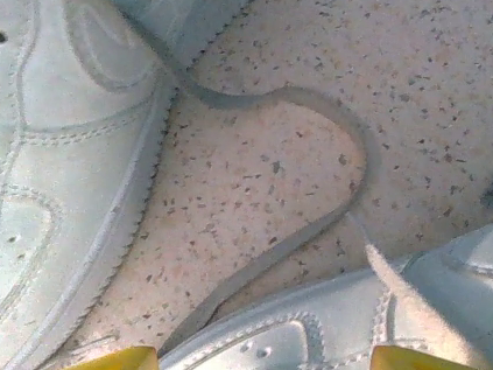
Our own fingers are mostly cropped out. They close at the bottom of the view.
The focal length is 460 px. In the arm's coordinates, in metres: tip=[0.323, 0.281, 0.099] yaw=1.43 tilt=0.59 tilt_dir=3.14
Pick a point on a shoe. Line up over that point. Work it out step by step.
Shoe: pixel (23, 130)
Spot straight below the gripper: (273, 343)
Gap right in the image ≈ -0.068 m
Gap up in the image ≈ 0.058 m
Image right, in the arm's axes = (cos(yaw), sin(yaw)) = (cos(1.43), sin(1.43)) = (0.140, 0.990)
Image up, in the arm's axes = (-sin(yaw), cos(yaw)) = (-0.990, 0.140)
Move = gap right × image right + gap up × image up = -0.068 × (0.140, 0.990) + 0.058 × (-0.990, 0.140) = (-0.067, -0.059) m
Goal = tip + move = (0.323, 0.281) + (-0.067, -0.059) = (0.256, 0.222) m
Length of the move = √((-0.067)² + (-0.059)²) = 0.089 m
Lined up before moving (within 0.02 m)? 0.089 ≥ 0.02, so no
